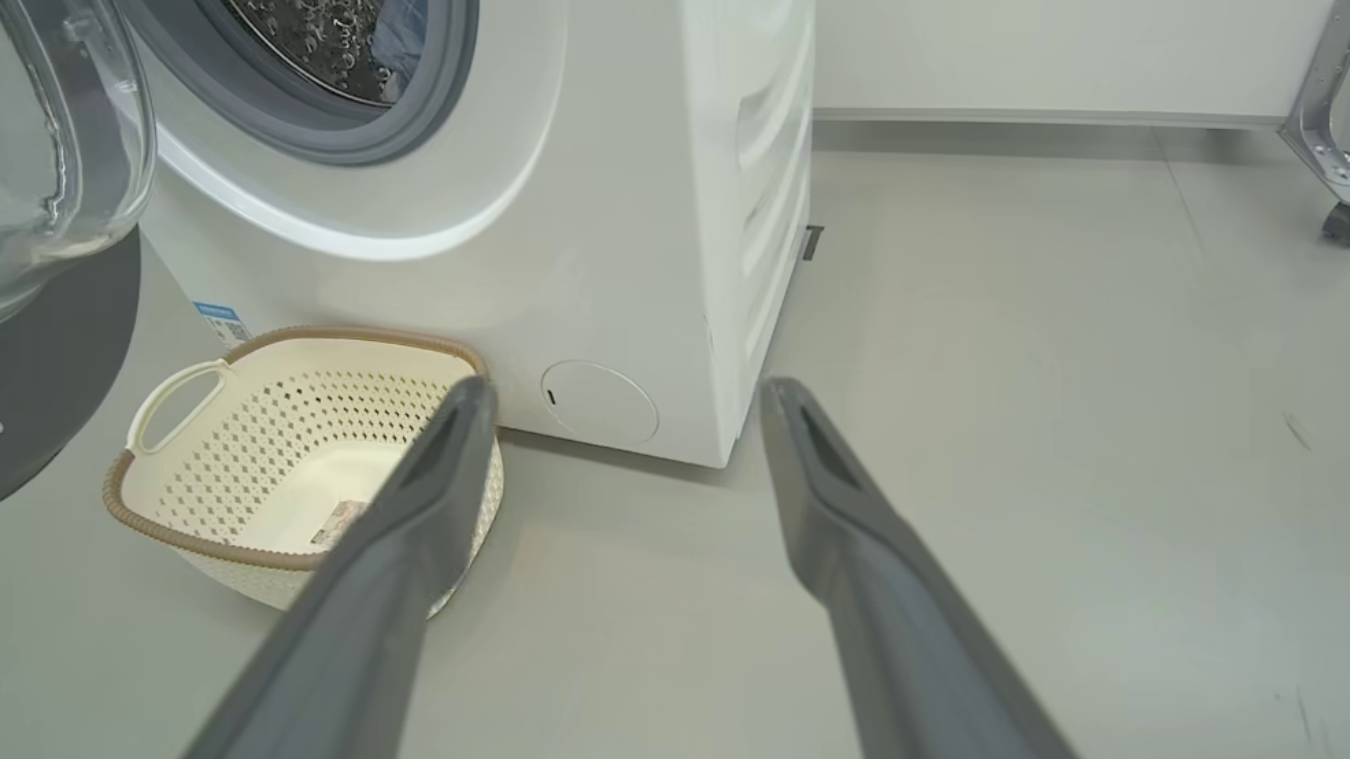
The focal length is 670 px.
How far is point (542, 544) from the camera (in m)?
0.610
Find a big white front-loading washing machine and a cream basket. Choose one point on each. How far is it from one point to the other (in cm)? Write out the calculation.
Big white front-loading washing machine: pixel (531, 202), depth ≈ 47.1 cm
Cream basket: pixel (288, 444), depth ≈ 70.1 cm
Difference in the image plane ≈ 33.7 cm
Depth difference = 70.1 − 47.1 = 23.0 cm
Straight-line distance = √(difference in the image plane² + depth difference²) = √(33.7² + 23.0²) = 40.8 cm
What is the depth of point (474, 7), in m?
0.413
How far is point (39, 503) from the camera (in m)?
0.739
